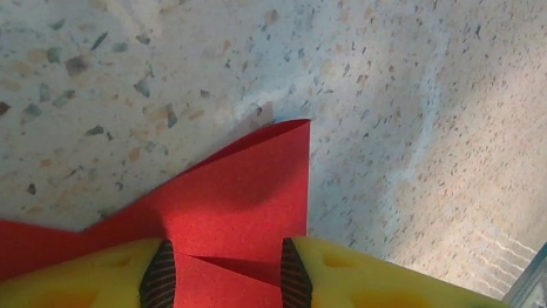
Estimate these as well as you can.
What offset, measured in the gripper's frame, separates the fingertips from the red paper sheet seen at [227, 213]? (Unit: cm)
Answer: right by 0.0cm / up by 0.3cm / forward by 1.0cm
